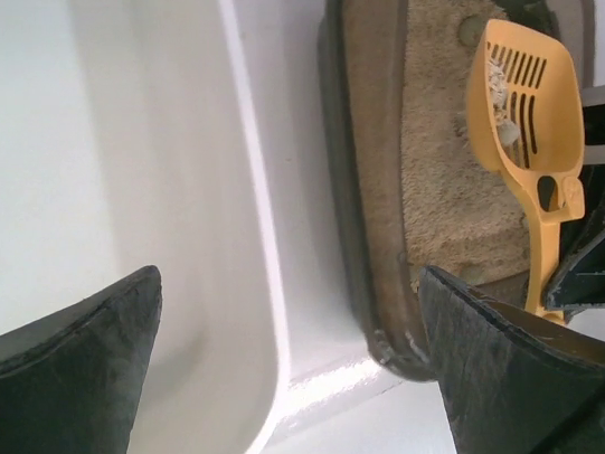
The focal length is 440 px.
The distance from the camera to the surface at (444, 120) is 43.2 cm.
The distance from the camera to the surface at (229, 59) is 25.6 cm.
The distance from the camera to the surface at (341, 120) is 32.4 cm.
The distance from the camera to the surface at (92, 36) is 30.2 cm.
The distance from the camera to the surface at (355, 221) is 34.1 cm.
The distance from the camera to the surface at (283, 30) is 36.7 cm.
